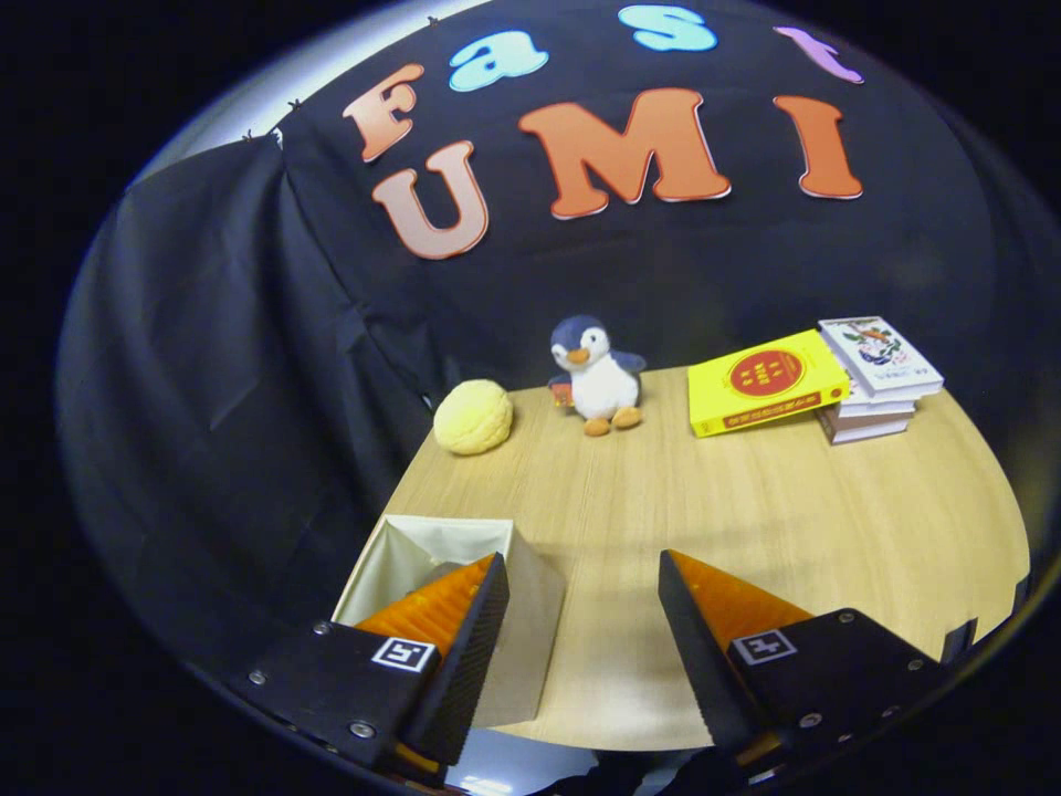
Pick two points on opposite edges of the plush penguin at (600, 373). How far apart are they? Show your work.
Actual span ≈ 12.9 cm
Opposite edges: (570, 378), (642, 367)
Span in pixels = √((642 - 570)² + (378 - 367)²) = 73 px
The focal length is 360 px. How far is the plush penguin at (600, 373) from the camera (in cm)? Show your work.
Depth = focal length · actual span / span in pixels = 360 · 12.9 / 73 = 63.6 cm
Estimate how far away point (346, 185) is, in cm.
64.2
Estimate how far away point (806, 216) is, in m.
0.512
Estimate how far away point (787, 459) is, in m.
0.475
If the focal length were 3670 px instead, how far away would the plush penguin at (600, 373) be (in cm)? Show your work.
Depth = focal length · actual span / span in pixels = 3670 · 12.9 / 73 = 648.5 cm
